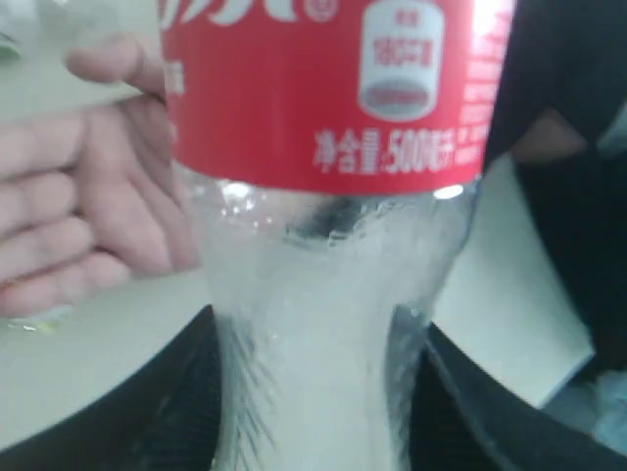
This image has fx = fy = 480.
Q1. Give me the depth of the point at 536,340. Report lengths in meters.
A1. 0.604m

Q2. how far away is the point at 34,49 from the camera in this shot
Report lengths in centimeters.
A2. 31.5cm

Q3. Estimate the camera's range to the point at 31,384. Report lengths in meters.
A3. 0.289m

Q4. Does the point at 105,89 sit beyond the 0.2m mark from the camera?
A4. yep

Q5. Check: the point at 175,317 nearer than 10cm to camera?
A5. nope

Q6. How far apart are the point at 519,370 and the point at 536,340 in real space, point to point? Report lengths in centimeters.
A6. 5.1cm

